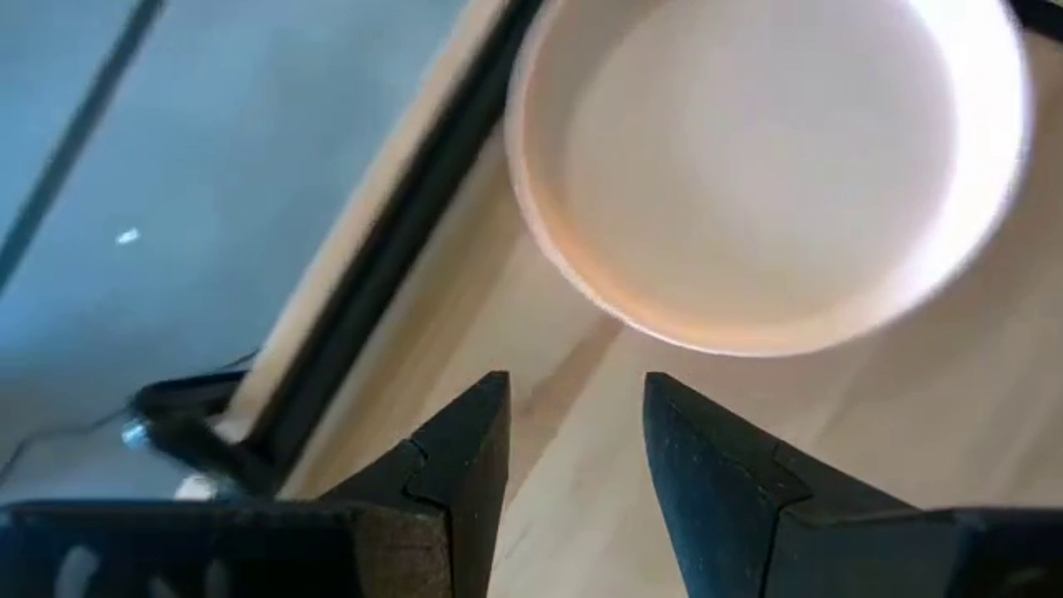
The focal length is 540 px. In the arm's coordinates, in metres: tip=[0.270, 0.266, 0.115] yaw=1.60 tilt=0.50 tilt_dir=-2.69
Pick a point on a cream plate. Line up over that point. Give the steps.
Cream plate: at (764, 158)
Where the gripper would land: (625, 377)
Error right in the picture ≈ 0.061 m
Error up in the picture ≈ 0.090 m
Picture right, in the arm's axes = (cos(yaw), sin(yaw)) = (cos(1.60), sin(1.60)) = (-0.029, 1.000)
Picture up, in the arm's axes = (-sin(yaw), cos(yaw)) = (-1.000, -0.029)
Move = error right × picture right + error up × picture up = 0.061 × (-0.029, 1.000) + 0.090 × (-1.000, -0.029) = (-0.092, 0.058) m
New position = tip + move = (0.270, 0.266) + (-0.092, 0.058) = (0.178, 0.324) m
Length of the move = √((-0.092)² + 0.058²) = 0.109 m
Already lined up (within 0.02 m)? 0.109 ≥ 0.02, so no
